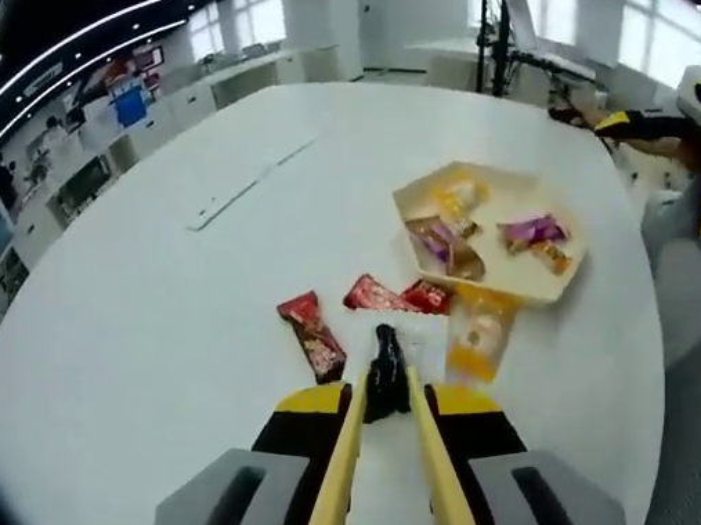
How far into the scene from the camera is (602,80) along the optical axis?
2.05 meters

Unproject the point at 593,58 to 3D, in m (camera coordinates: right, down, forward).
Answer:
(3.148, -2.788, 2.114)

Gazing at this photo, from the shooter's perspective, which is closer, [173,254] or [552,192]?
[552,192]

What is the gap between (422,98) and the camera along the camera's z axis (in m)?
0.66

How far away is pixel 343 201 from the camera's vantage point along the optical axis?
1.208 ft

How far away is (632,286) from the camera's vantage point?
20.6cm

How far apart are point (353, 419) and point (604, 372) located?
23.1 cm

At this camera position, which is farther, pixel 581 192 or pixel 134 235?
pixel 134 235

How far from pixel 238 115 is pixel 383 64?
4323 millimetres

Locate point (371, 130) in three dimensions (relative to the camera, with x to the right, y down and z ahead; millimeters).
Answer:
(35, -254, 522)

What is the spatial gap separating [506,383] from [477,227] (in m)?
0.17

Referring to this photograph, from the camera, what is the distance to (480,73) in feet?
4.37

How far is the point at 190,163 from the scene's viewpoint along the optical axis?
56.9 cm

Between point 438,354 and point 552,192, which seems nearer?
point 438,354

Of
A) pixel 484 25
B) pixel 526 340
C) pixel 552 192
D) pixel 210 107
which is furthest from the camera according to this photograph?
pixel 210 107

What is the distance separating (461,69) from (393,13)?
285.5 centimetres

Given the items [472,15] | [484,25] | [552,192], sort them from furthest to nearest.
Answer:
[472,15] → [484,25] → [552,192]

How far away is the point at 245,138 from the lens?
602 mm

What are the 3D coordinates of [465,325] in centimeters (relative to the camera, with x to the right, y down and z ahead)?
(8.6, 4.8, 20.6)

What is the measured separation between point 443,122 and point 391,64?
4.50m

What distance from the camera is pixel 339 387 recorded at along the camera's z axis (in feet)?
0.33

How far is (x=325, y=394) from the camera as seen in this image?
0.315 ft

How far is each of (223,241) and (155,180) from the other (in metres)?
0.40
